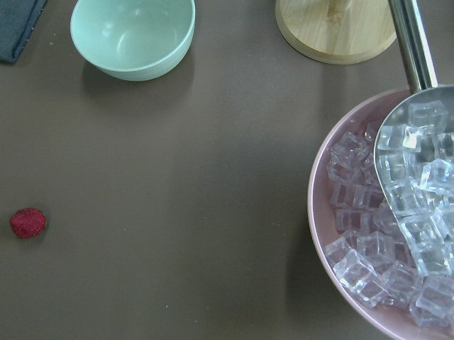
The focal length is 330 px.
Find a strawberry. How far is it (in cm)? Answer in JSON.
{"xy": [29, 221], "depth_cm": 32.7}
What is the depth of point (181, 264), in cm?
33.0
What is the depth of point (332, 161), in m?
0.292
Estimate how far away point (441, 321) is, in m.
0.245
